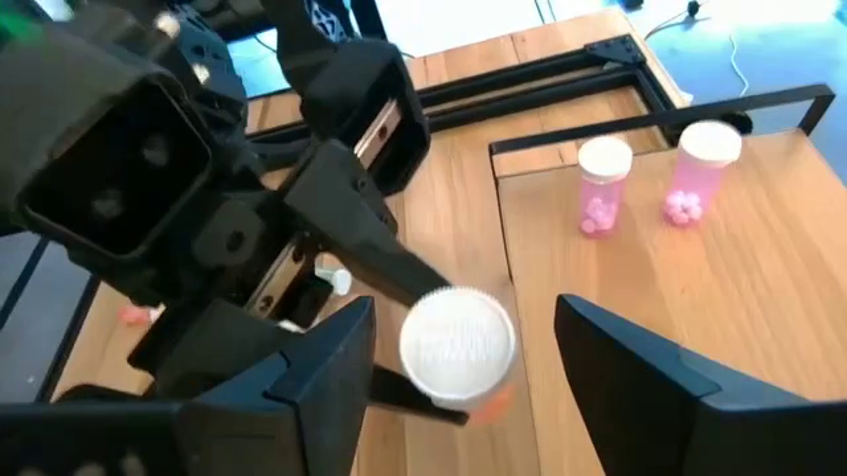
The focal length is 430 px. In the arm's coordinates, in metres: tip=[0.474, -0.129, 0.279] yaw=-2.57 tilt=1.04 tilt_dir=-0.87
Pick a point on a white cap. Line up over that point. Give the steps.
White cap: pixel (458, 345)
Going straight down, the gripper lands at: (472, 311)
Offset right in the image: about -0.003 m
Offset up in the image: about -0.011 m
Image right, in the arm's axes = (cos(yaw), sin(yaw)) = (cos(-2.57), sin(-2.57)) = (-0.841, -0.541)
Image up, in the arm's axes = (-sin(yaw), cos(yaw)) = (0.541, -0.841)
Move = offset right * image right + offset up * image up = -0.003 * (-0.841, -0.541) + (-0.011) * (0.541, -0.841) = (-0.003, 0.011) m
Goal = tip + move = (0.474, -0.129) + (-0.003, 0.011) = (0.471, -0.118) m
Distance to move = sqrt((-0.003)^2 + 0.011^2) = 0.011 m
Lined up to begin with (within 0.02 m)? 0.011 < 0.02, so yes
